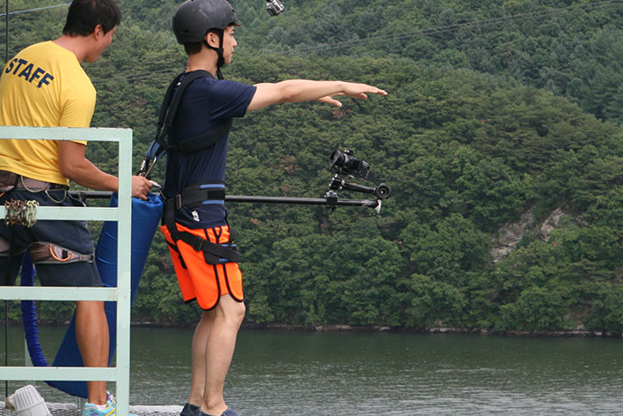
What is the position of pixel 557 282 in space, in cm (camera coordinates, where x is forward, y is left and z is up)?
(5412, -1009, -304)

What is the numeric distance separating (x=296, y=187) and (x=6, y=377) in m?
54.4

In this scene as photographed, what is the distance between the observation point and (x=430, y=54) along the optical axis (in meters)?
70.2

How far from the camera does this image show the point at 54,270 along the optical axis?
154 inches

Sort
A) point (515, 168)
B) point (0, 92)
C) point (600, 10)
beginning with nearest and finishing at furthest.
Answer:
point (0, 92)
point (515, 168)
point (600, 10)

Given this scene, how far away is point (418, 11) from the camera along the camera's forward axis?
72.3m

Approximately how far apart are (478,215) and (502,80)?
1218 centimetres

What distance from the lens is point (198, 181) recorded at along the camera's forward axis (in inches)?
159

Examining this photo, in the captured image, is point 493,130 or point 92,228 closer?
point 92,228

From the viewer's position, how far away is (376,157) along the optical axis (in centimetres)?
5996

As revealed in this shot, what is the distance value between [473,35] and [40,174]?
67995 mm

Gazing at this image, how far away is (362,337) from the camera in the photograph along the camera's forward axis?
5397cm

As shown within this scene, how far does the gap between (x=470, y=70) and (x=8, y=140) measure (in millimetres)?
65036

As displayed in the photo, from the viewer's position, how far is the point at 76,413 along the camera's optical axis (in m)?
4.40

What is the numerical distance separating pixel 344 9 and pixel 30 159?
69989 mm

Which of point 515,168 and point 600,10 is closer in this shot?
point 515,168

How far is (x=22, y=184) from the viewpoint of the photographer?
12.8 ft

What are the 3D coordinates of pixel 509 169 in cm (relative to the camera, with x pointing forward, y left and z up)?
(5823, -877, 171)

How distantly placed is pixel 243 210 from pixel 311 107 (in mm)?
8903

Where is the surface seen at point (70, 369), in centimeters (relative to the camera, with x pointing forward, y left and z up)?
(376, 70, -47)

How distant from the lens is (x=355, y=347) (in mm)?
50956

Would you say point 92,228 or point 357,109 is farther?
point 357,109

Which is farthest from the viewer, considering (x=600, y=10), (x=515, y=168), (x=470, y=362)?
(x=600, y=10)
